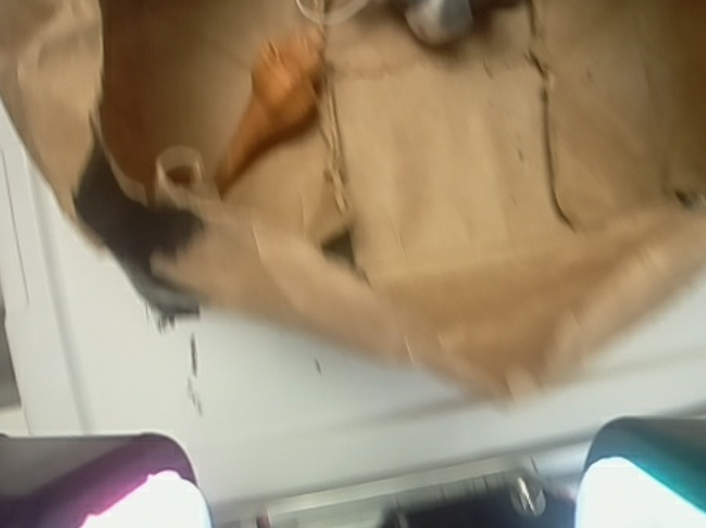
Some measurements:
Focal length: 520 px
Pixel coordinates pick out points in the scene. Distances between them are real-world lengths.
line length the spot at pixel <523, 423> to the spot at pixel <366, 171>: 13 cm.
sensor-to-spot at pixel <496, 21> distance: 23 cm.
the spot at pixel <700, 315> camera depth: 22 cm.
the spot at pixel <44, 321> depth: 23 cm.
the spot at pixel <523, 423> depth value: 22 cm.
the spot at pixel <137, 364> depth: 23 cm.
